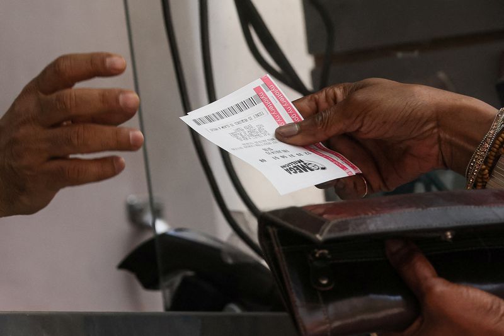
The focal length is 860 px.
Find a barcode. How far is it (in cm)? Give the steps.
Location: (229, 111)
Edge pixels: (194, 123), (260, 99)
Apparent size = √((260 - 194)² + (123 - 99)²) = 70 px
Real size ≈ 5.2 cm
Distance = focal length · real size / apparent size = 860 · 5.2 / 70 = 63.9 cm
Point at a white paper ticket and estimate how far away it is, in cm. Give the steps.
Location: (259, 140)
Edge pixels: (210, 104), (352, 174)
Apparent size = √((352 - 210)² + (174 - 104)²) = 158 px
Real size ≈ 11.7 cm
Distance = focal length · real size / apparent size = 860 · 11.7 / 158 = 63.7 cm
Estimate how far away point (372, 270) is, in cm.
50.6
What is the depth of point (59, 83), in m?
0.675
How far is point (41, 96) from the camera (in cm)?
67.5
